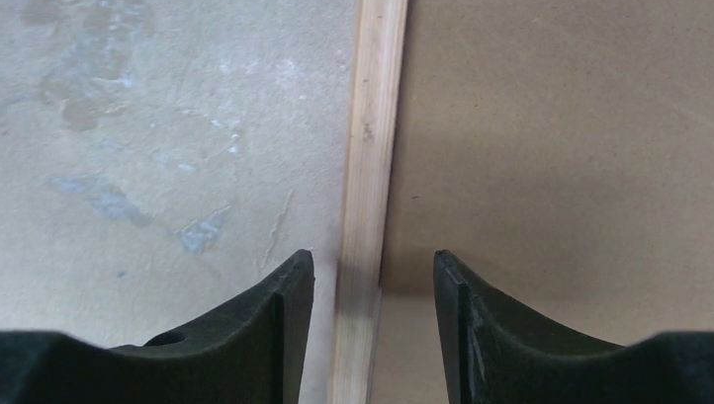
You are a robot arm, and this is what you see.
- Camera distance of the surface at (447,294)?
(A) 7.5 cm (B) 3.0 cm (C) 11.9 cm (D) 4.7 cm
- (C)
- Kindly provide the distance between the surface at (97,296) and the surface at (447,294).
(A) 31.3 cm (B) 15.7 cm (C) 4.0 cm (D) 7.9 cm
- (B)
- What distance is there between the surface at (226,205) and the surface at (593,397)?
(A) 22.0 cm (B) 15.0 cm (C) 10.2 cm (D) 32.2 cm
- (B)
- Depth check: which is nearer the camera, the surface at (593,397) or the surface at (330,200)?
(A) the surface at (593,397) (B) the surface at (330,200)
- (A)
- the depth at the surface at (514,201)?
(A) 15.8 cm (B) 8.3 cm (C) 30.2 cm (D) 57.9 cm
- (A)
- Give me the depth of the surface at (332,233).
(A) 10.2 cm (B) 17.0 cm
- (B)
